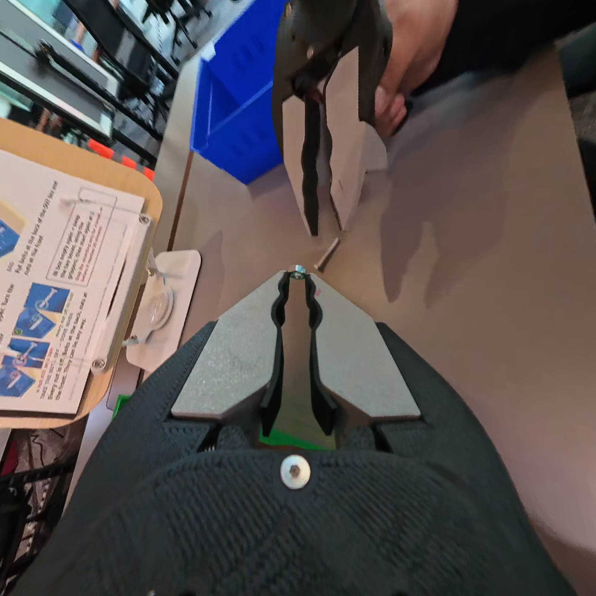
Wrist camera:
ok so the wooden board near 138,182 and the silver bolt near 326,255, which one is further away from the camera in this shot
the wooden board
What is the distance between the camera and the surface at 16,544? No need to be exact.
about 141 centimeters
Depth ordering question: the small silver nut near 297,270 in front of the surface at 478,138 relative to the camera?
yes
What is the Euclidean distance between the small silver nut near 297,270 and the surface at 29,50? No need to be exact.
about 97 centimeters
